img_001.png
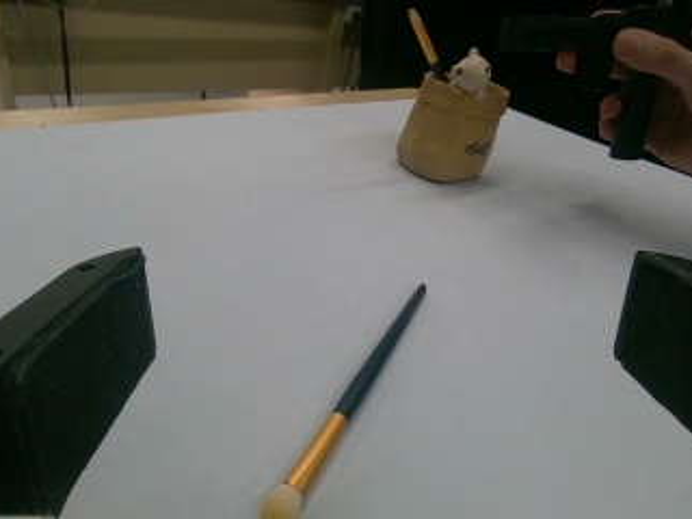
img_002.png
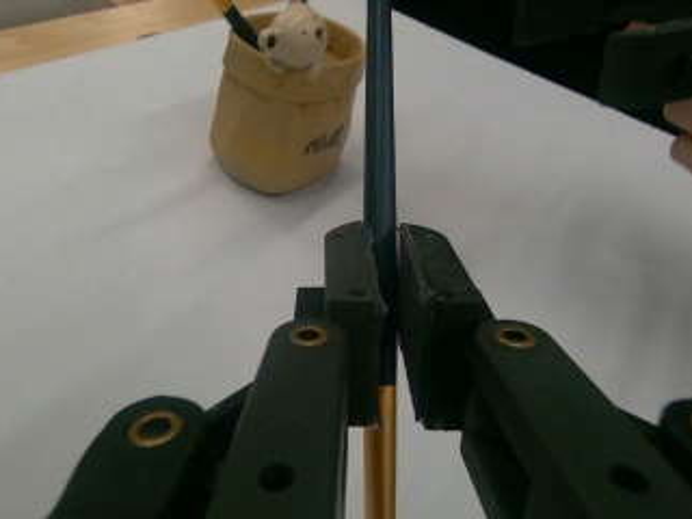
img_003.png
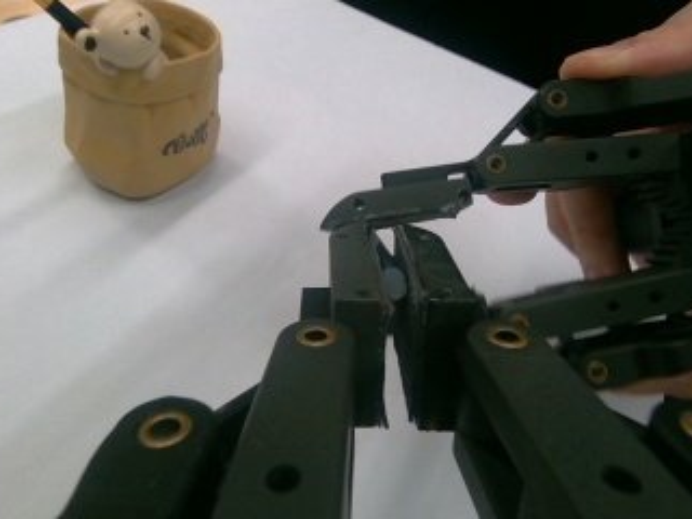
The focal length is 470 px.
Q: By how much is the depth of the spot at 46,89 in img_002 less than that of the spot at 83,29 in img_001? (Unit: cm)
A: 102.6 cm
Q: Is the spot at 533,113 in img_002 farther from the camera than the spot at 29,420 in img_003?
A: yep
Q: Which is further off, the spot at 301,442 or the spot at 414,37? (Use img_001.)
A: the spot at 414,37
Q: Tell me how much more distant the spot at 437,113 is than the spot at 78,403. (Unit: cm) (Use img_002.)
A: 21.5 cm
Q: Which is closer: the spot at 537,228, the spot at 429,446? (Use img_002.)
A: the spot at 429,446
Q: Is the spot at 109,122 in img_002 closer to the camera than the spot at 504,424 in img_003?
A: nope
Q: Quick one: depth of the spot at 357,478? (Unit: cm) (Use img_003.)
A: 19.2 cm
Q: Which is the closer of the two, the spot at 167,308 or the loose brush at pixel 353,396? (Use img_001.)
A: the loose brush at pixel 353,396
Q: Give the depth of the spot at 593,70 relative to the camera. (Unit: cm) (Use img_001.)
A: 37.6 cm
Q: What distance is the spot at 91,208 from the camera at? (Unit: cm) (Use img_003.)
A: 24.9 cm
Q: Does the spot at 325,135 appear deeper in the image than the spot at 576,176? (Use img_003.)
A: yep
